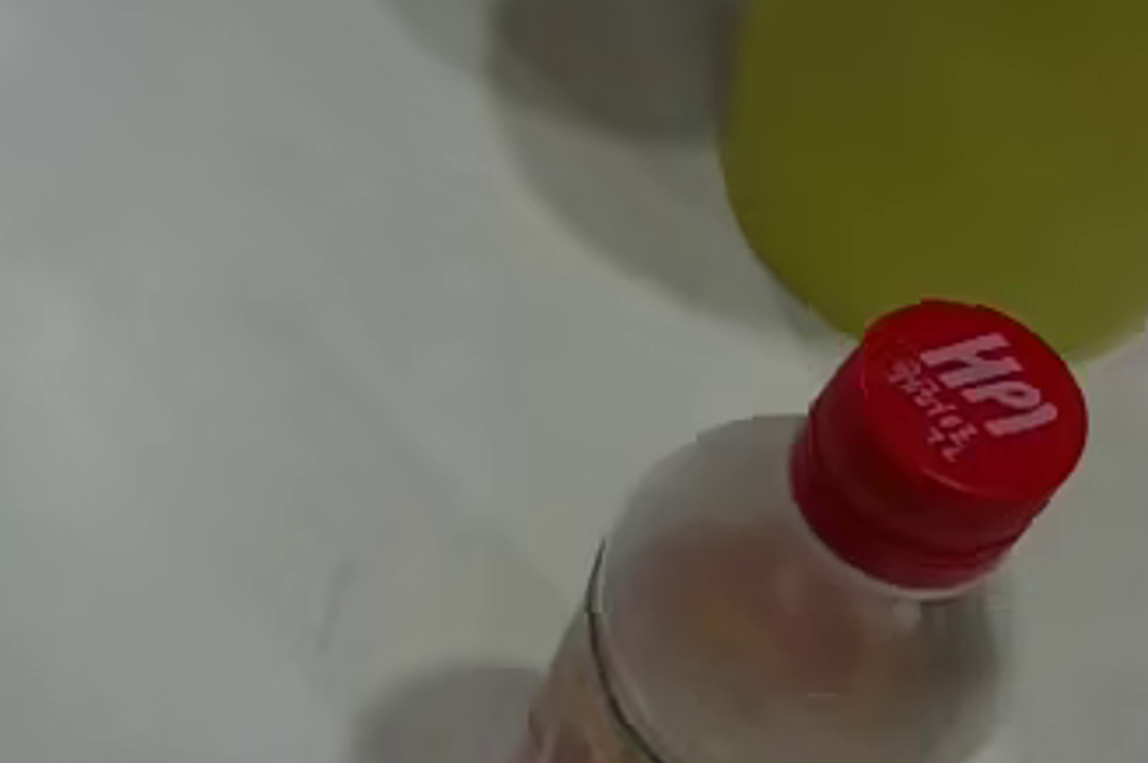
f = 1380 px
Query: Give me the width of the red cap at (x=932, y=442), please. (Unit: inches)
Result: 1.1 in
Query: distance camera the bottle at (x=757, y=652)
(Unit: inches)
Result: 7.6 in
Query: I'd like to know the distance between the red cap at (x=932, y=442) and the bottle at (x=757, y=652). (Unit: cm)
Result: 4.5 cm
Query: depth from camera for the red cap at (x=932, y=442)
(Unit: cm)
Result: 16.1 cm
